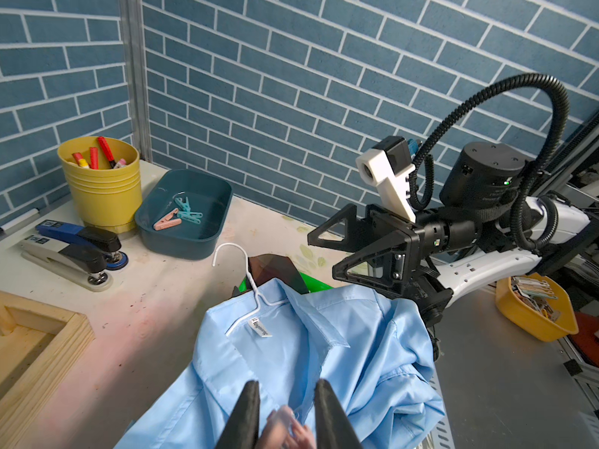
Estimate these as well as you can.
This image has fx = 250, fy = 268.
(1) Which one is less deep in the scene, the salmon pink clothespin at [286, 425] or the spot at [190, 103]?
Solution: I'd say the salmon pink clothespin at [286, 425].
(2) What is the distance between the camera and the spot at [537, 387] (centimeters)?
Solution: Depth: 56.3 centimeters.
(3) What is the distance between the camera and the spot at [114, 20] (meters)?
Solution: Roughly 0.569 meters.
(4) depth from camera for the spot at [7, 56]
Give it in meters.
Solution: I'd estimate 0.396 meters.
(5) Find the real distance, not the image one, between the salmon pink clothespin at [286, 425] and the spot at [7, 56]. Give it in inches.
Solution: Close to 25.3 inches.
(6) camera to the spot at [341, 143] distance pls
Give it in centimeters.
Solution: Looks like 67.8 centimeters.
